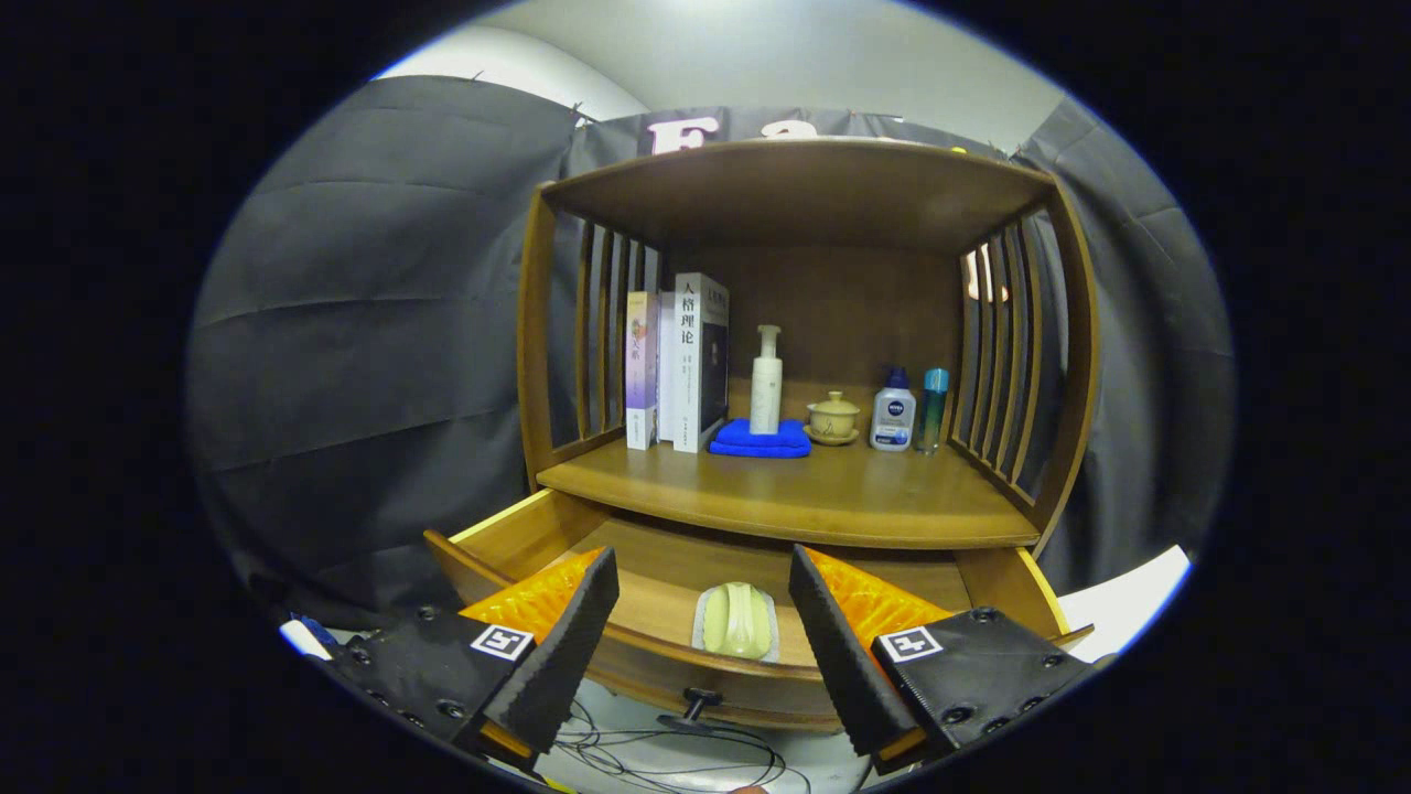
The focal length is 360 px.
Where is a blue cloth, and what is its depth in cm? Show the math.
Location: (781, 444)
Opposite edges: (717, 436), (808, 440)
Size in the image = √((808 - 717)² + (440 - 436)²) = 91 px
Real size ≈ 12.0 cm
Depth = focal length × real size / size in the image = 360 × 12.0 / 91 = 47.5 cm
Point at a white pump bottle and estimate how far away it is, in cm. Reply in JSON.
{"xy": [766, 378], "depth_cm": 51.3}
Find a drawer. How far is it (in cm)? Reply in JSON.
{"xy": [678, 558], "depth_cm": 39.4}
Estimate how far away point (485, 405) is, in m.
0.823
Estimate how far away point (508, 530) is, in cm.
30.1
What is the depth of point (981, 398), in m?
0.405
